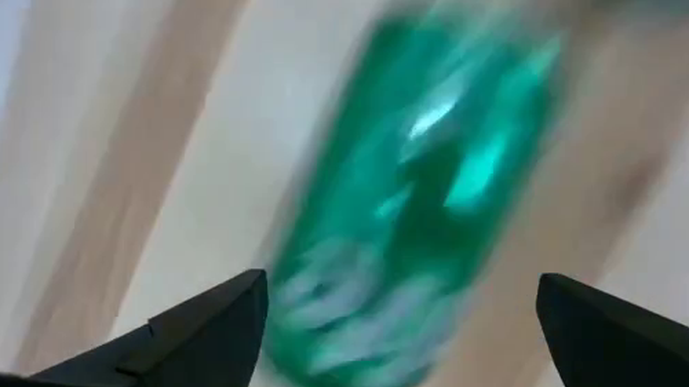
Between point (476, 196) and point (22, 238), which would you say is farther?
point (22, 238)

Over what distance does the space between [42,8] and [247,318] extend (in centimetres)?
15.6

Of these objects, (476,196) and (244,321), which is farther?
(476,196)

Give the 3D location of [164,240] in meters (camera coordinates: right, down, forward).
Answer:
(-0.073, 0.019, 0.183)

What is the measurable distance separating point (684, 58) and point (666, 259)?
75 mm

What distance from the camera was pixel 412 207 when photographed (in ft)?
0.52

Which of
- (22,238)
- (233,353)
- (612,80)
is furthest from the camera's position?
(22,238)

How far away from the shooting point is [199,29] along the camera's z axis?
0.17 meters

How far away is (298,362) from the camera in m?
0.17

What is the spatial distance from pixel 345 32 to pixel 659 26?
11.3cm

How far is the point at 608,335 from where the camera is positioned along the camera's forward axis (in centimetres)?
7.7

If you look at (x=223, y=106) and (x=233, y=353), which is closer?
(x=233, y=353)

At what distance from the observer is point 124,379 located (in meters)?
0.06

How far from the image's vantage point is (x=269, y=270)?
0.594 feet

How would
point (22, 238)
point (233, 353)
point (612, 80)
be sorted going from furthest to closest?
point (22, 238) → point (612, 80) → point (233, 353)

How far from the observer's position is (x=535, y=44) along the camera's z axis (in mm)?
160

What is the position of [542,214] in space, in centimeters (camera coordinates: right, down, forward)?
(7.6, 0.8, 16.9)

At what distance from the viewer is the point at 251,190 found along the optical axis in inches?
6.98

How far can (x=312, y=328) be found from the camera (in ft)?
0.54

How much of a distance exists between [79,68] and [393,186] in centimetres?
12.8

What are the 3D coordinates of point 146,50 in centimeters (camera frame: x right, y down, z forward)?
(-7.4, -5.4, 17.3)

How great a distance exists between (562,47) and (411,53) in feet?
0.18

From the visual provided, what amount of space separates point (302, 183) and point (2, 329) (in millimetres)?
148
